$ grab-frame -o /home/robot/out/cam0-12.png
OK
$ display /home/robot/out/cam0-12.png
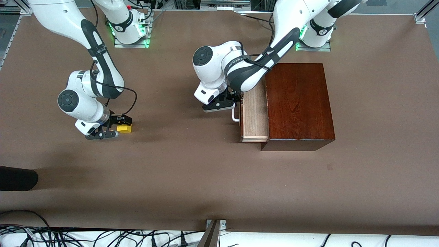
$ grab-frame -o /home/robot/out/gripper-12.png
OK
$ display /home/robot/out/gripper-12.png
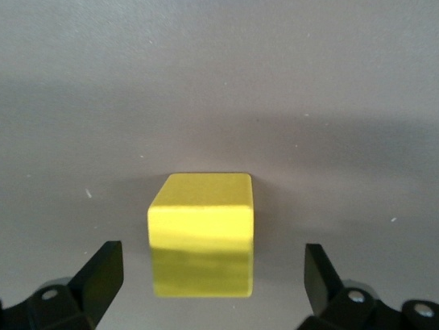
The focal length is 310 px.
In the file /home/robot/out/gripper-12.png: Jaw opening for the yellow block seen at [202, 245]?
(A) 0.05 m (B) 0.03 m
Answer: (A) 0.05 m
